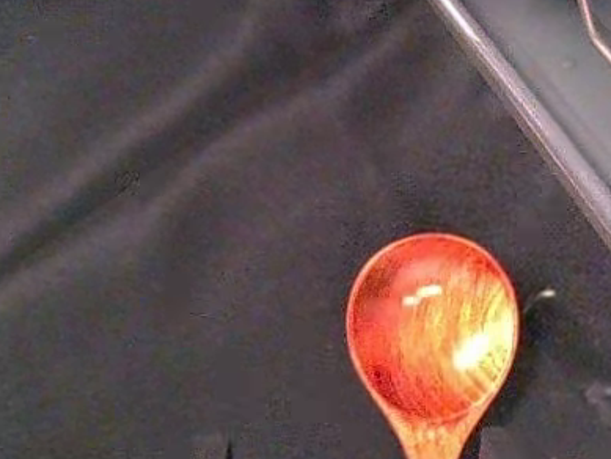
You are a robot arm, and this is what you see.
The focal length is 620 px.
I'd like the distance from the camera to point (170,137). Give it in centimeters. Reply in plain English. Along the camera's viewing axis, point (170,137) is 28.3 centimeters out.
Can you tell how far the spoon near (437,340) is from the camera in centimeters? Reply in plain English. Along the camera's viewing axis, the spoon near (437,340) is 23.7 centimeters out.
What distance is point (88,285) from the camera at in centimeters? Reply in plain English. Relative to the camera, point (88,285) sits at a depth of 27.1 centimeters.
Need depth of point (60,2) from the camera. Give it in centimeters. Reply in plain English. The scene depth at point (60,2) is 30.9 centimeters.
